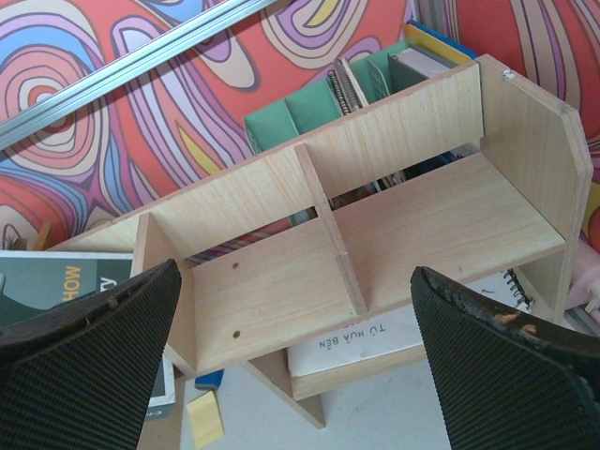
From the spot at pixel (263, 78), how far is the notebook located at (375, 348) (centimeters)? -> roughly 48.0 cm
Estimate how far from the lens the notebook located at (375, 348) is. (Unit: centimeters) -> That's 43.8 cm.
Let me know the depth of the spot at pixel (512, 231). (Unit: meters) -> I'd say 0.339 m.
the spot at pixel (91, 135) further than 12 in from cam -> Yes.
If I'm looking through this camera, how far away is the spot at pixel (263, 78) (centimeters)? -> Somewhere near 64.6 cm.
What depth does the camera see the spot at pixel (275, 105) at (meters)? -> It's roughly 0.664 m from the lens.
